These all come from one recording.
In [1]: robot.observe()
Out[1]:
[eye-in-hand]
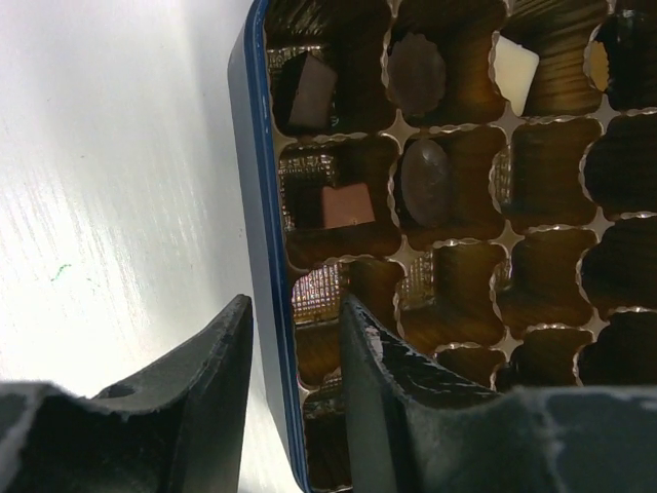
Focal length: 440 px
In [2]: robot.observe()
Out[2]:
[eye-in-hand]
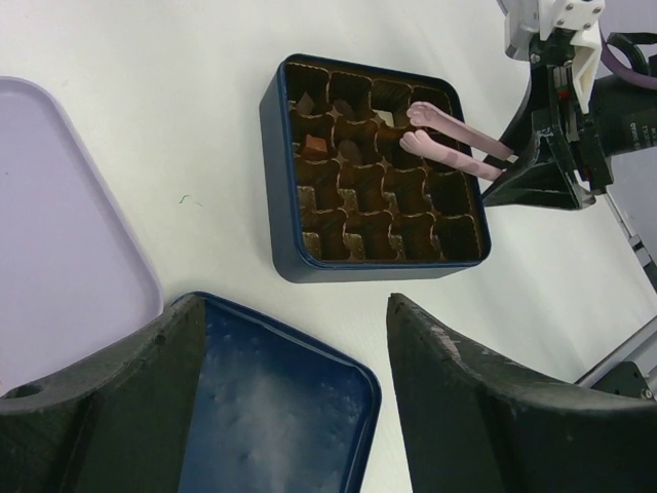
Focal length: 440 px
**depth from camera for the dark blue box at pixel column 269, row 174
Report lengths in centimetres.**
37.8

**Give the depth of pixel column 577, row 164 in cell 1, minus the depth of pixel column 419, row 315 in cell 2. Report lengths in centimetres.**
6.5

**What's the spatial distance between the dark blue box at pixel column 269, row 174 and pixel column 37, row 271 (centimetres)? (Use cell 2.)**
18.9

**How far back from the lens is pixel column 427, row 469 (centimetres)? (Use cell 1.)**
5.5

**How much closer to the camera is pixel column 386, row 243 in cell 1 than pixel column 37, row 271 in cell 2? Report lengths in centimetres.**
12.7

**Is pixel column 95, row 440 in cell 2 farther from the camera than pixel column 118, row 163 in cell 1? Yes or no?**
No.

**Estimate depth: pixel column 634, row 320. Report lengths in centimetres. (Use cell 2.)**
54.6

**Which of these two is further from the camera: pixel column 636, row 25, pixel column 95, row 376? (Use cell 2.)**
pixel column 636, row 25

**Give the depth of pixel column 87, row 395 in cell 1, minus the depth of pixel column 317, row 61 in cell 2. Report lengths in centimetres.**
-19.6

